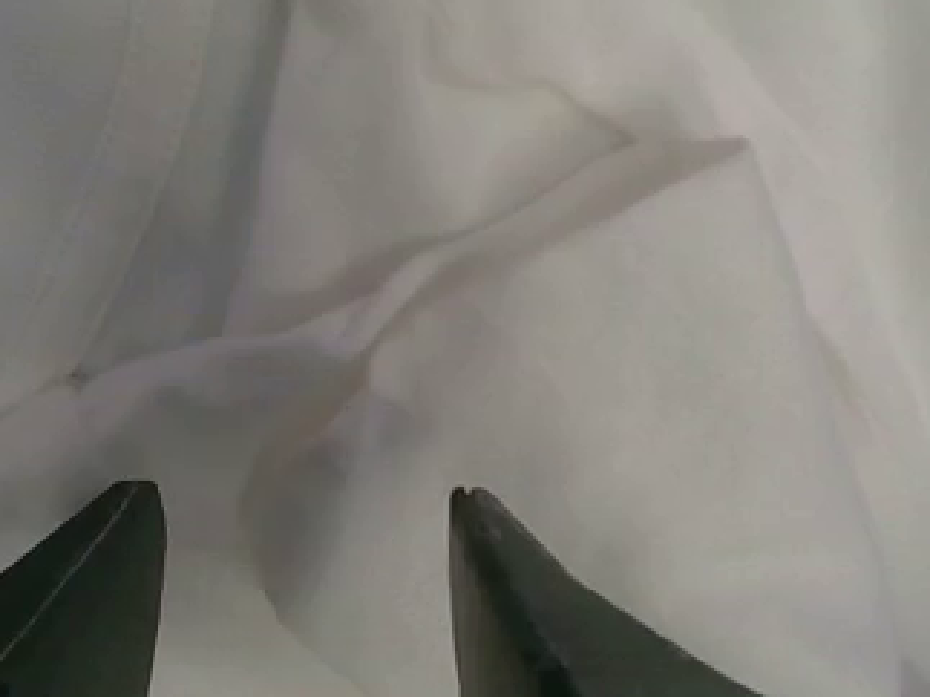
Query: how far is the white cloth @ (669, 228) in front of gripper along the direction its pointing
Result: 3.1cm
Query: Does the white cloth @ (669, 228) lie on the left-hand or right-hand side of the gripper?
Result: right
